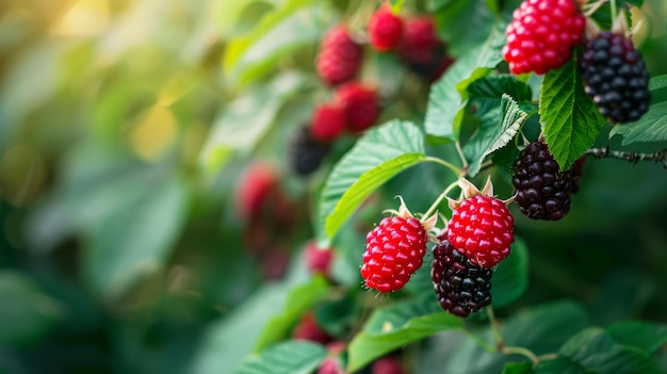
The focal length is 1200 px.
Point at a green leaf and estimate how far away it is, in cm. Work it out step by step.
Pixel: (367, 172)
Edges: (318, 238), (413, 125)
Size in the image = sqrt((413 - 318)**2 + (238 - 125)**2) = 148 px
Physical size ~ 4.5 cm
Depth = focal length * physical size / size in the image = 1200 * 4.5 / 148 = 36.5 cm
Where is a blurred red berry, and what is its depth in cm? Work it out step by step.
Pixel: (338, 57)
Edges: (335, 84), (342, 26)
Size in the image = sqrt((342 - 335)**2 + (84 - 26)**2) = 58 px
Physical size ~ 2.3 cm
Depth = focal length * physical size / size in the image = 1200 * 2.3 / 58 = 47.6 cm
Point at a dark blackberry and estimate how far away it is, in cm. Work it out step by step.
Pixel: (615, 77)
Edges: (598, 35), (633, 120)
Size in the image = sqrt((633 - 598)**2 + (120 - 35)**2) = 92 px
Physical size ~ 2.3 cm
Depth = focal length * physical size / size in the image = 1200 * 2.3 / 92 = 30.0 cm
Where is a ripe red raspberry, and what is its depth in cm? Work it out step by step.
Pixel: (393, 253)
Edges: (373, 288), (413, 217)
Size in the image = sqrt((413 - 373)**2 + (288 - 217)**2) = 81 px
Physical size ~ 2.2 cm
Depth = focal length * physical size / size in the image = 1200 * 2.2 / 81 = 32.6 cm
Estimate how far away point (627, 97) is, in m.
0.30
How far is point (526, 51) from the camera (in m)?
0.31
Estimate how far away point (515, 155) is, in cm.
33.3
